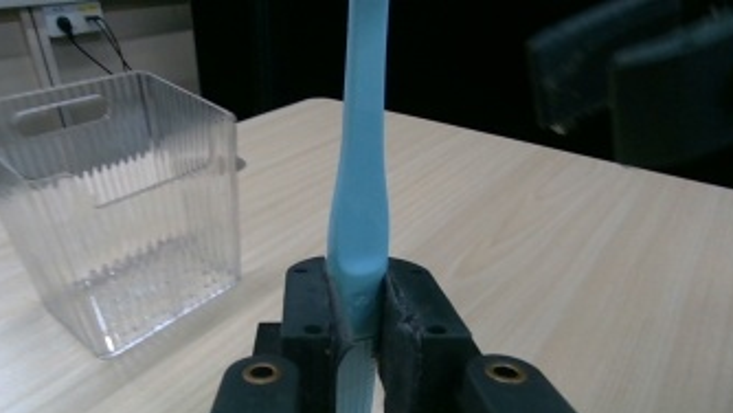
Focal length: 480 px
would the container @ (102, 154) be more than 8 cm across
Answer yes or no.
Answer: Yes
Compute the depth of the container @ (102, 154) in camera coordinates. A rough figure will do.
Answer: 28 cm
